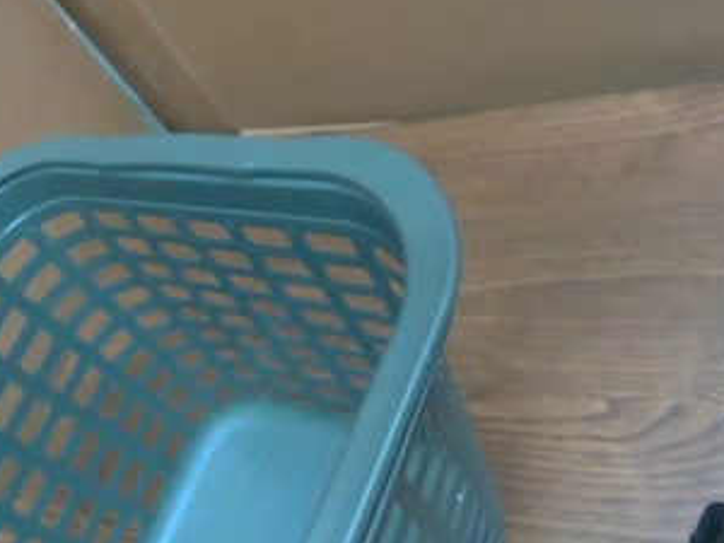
So which is further, point column 32, row 177 or point column 532, row 401?
=> Point column 532, row 401
Tell me how far into the scene point column 252, row 235 sits, measured from the camera. Round it.
=> 37 cm
dist point column 32, row 177 to point column 667, row 331? Round it.
=> 39 cm
Which is at less depth: point column 411, row 418 or point column 556, row 387?
=> Point column 411, row 418
What is the distance between point column 556, row 387 and point column 411, row 418, measured point to point? Round it.
=> 30 cm
Range to point column 684, row 353? Round it.
=> 50 cm
What depth does the camera see point column 667, row 331 at? Round it.
=> 52 cm
